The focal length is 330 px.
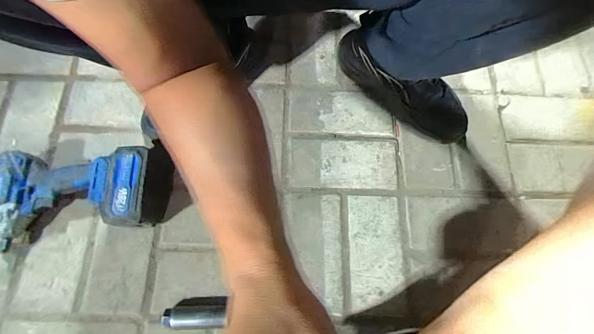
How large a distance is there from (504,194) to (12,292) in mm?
782

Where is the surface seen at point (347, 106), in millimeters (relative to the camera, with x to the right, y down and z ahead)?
(93, -112, 607)

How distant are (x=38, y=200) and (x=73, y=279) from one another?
12.9 cm

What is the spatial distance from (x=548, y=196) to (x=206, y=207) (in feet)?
1.940

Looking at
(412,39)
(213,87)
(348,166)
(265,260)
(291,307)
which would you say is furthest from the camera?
(348,166)

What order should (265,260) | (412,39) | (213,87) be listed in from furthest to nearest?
(412,39), (213,87), (265,260)

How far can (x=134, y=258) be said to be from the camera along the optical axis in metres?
0.508

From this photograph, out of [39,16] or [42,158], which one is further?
[42,158]

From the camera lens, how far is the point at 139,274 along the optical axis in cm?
49.8

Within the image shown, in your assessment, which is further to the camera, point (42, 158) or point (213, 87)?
point (42, 158)

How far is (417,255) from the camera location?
1.735 feet

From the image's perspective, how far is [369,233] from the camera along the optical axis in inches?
21.22

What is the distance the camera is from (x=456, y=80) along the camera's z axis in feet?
2.073

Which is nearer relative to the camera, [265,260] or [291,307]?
[291,307]

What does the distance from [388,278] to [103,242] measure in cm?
44.6

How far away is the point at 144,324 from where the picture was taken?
0.475 meters

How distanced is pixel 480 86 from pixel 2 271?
84.8 centimetres

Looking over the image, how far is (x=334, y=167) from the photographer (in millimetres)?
569

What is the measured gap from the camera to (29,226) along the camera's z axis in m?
0.483

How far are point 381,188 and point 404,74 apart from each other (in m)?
0.192

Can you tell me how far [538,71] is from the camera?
64.8 centimetres

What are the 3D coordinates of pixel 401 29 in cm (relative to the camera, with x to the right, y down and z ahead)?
(14.3, -18.8, 45.3)

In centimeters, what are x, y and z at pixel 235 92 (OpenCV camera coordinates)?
(-5.5, -6.6, 29.2)
